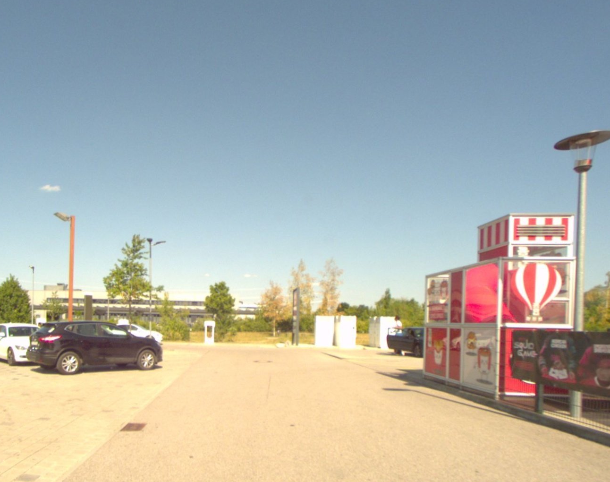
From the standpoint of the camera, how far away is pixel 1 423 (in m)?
5.66

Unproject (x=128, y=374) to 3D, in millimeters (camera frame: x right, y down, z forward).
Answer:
(-5558, 4096, 12314)

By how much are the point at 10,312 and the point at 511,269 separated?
3799cm

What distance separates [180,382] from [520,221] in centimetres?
883

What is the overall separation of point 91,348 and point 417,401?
338 inches

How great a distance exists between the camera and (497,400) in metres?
8.25

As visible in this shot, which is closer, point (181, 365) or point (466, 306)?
point (466, 306)

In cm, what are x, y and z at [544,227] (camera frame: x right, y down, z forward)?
(482, -14, 1094)

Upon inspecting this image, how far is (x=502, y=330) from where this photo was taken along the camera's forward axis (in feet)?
28.8

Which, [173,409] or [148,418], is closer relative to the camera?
[148,418]

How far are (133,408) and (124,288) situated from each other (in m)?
14.4

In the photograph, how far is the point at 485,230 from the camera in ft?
38.2

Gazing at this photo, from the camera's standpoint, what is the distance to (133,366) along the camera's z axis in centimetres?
1236

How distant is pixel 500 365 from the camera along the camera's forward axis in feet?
27.5

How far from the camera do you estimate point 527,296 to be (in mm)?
8694

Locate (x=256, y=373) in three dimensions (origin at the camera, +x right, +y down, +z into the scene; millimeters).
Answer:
(-1592, 4245, 13642)

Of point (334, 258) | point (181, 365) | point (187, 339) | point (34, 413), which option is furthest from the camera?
point (334, 258)

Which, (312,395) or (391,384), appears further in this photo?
(391,384)

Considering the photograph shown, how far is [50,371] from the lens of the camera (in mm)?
11433

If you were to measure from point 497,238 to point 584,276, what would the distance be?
158 inches

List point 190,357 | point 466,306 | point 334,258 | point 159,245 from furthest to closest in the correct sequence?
point 334,258, point 159,245, point 190,357, point 466,306

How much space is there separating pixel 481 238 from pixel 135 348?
32.1 feet

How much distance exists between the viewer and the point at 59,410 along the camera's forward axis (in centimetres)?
675
